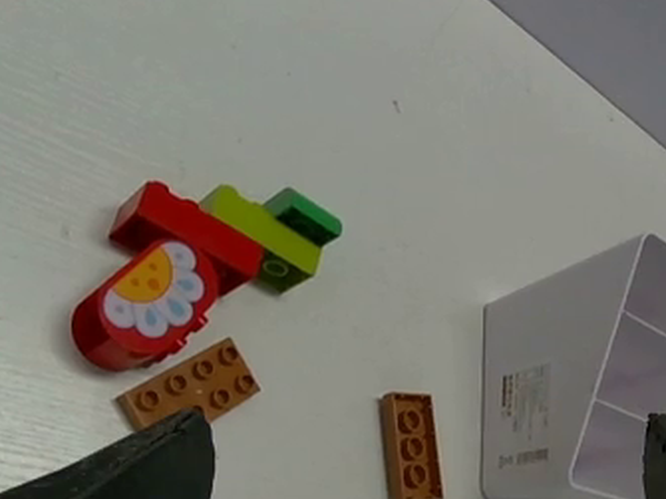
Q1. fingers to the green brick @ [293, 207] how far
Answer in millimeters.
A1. 270 mm.

